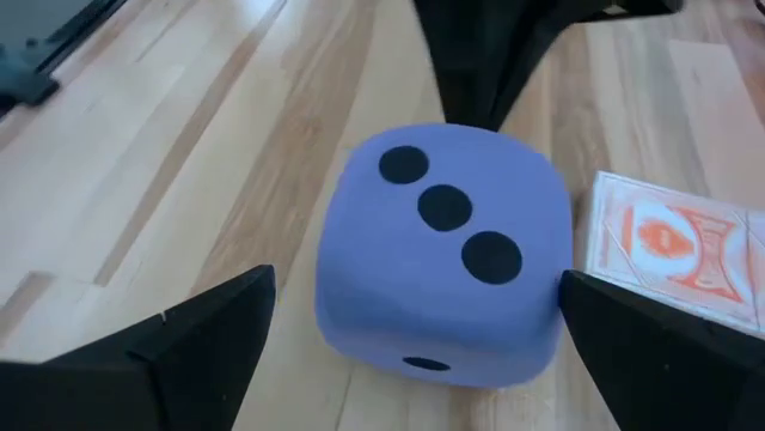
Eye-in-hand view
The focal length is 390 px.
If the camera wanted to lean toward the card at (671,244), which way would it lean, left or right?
right

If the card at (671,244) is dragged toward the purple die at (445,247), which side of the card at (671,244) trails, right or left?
right

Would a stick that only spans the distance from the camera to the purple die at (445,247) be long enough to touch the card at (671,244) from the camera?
no

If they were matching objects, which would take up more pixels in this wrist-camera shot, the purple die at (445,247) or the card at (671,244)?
the purple die

